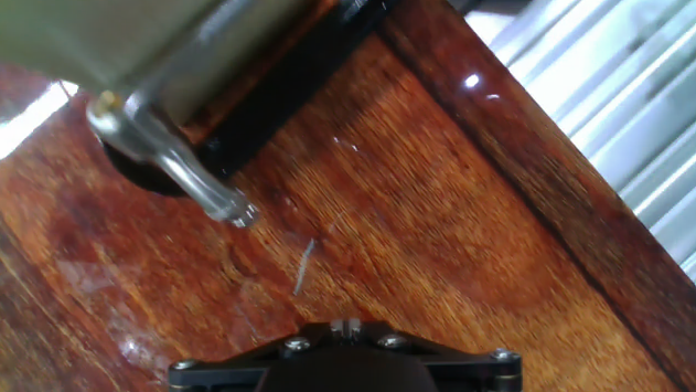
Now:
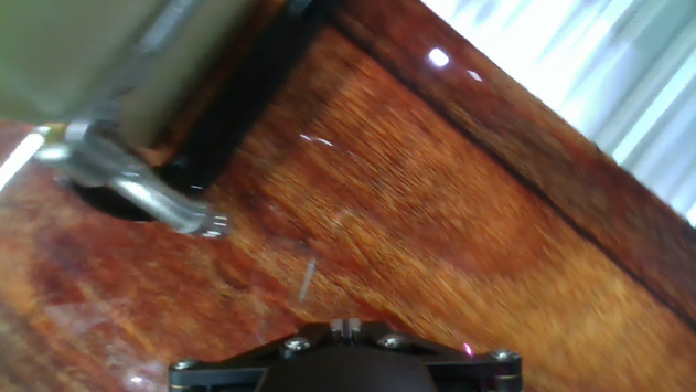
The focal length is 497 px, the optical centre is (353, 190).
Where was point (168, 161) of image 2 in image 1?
[201, 142]
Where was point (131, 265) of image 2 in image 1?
[147, 236]
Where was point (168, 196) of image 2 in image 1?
[203, 179]
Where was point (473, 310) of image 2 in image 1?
[471, 338]
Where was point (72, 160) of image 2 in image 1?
[120, 132]
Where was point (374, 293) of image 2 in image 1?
[378, 304]
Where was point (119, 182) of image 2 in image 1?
[163, 160]
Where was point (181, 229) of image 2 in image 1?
[213, 213]
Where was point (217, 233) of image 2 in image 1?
[243, 222]
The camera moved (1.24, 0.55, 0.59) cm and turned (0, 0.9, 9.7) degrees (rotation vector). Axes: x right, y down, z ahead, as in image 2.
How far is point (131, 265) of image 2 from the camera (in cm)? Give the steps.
Same point in image 1: (147, 236)
Lens distortion: small
With the camera's turn undone = (147, 236) rotated by (0, -0.9, -9.7) degrees = (149, 271)
Parallax in x = 149 - 131 = 18 px
Pixels from centre = 149 - 353 = -204 px
Depth = (focal length * move right - pixels from centre * move ahead) / parallax = (497 * 1.24 - (-204) * 0.59) / 18 = (616.28 - (-120.36)) / 18 = 736.64 / 18 = 40.9 cm
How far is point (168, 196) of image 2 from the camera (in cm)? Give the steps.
Same point in image 1: (203, 179)
Lens distortion: small
With the camera's turn undone = (203, 179) rotated by (0, -0.9, -9.7) degrees = (195, 205)
Parallax in x = 195 - 168 = 27 px
Pixels from centre = 195 - 353 = -158 px
Depth = (focal length * move right - pixels from centre * move ahead) / parallax = (497 * 1.24 - (-158) * 0.59) / 27 = (616.28 - (-93.22)) / 27 = 709.5 / 27 = 26.3 cm
